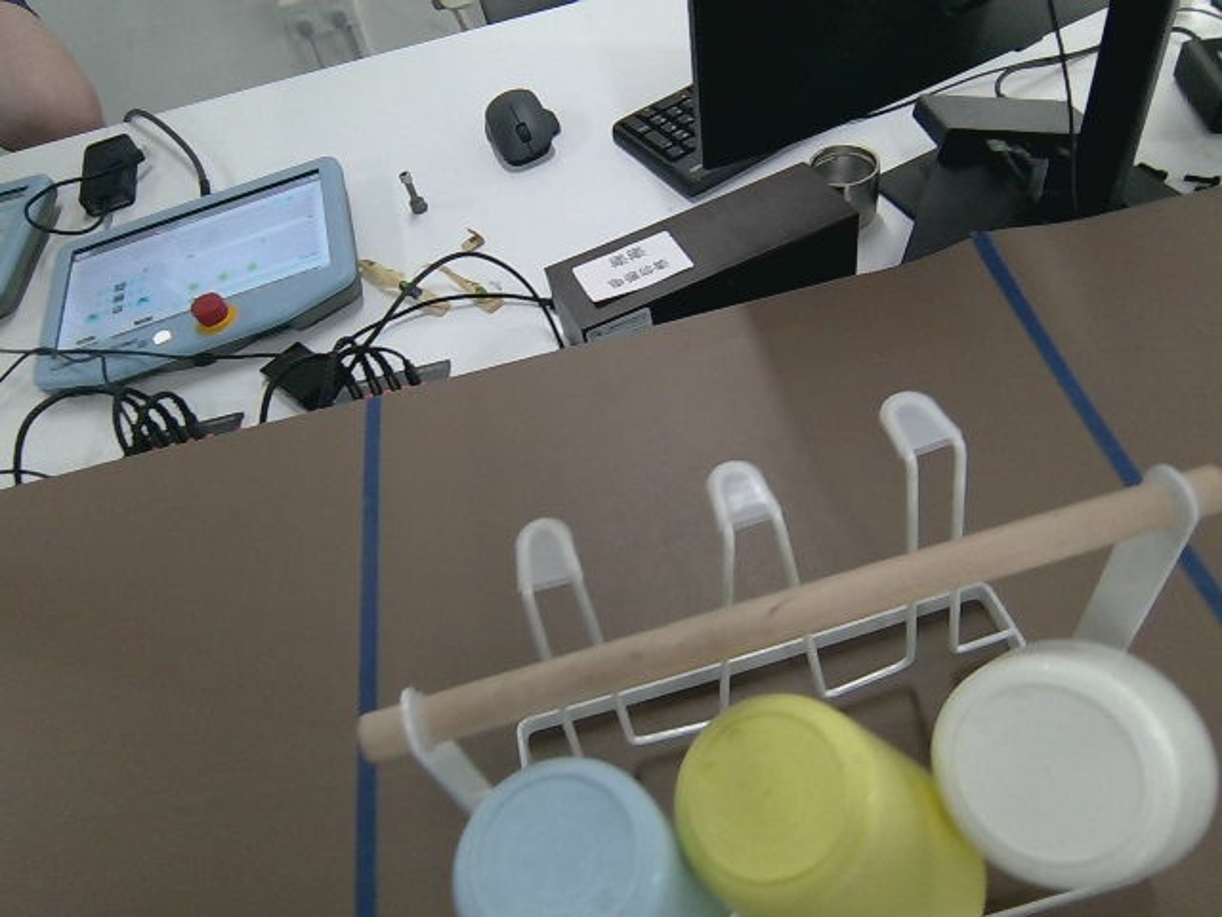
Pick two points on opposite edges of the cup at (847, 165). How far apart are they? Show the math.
Actual size ≈ 5.8 cm
Edges: (832, 145), (875, 201)
Size in pixels = √((875 - 832)² + (201 - 145)²) = 71 px
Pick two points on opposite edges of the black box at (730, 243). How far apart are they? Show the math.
Actual size ≈ 23.1 cm
Edges: (550, 290), (854, 212)
Size in pixels = √((854 - 550)² + (290 - 212)²) = 314 px
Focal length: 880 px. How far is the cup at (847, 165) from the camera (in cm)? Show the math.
Depth = focal length × actual size / size in pixels = 880 × 5.8 / 71 = 71.9 cm
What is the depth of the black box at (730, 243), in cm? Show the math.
Depth = focal length × actual size / size in pixels = 880 × 23.1 / 314 = 64.7 cm
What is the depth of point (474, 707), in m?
0.238
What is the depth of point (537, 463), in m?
0.515
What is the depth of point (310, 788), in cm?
42.0
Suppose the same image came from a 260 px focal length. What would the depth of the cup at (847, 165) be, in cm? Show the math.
Depth = focal length × actual size / size in pixels = 260 × 5.8 / 71 = 21.2 cm
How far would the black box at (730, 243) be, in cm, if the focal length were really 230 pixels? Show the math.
Depth = focal length × actual size / size in pixels = 230 × 23.1 / 314 = 16.9 cm
